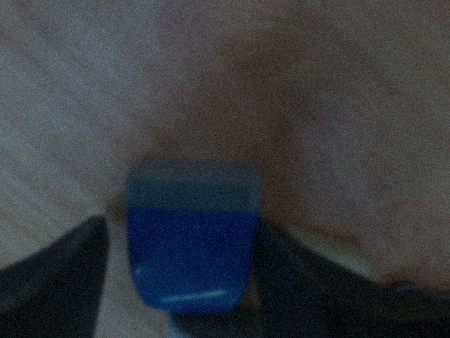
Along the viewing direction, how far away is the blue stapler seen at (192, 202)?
From the lens, the blue stapler seen at (192, 202) is about 0.129 meters away.
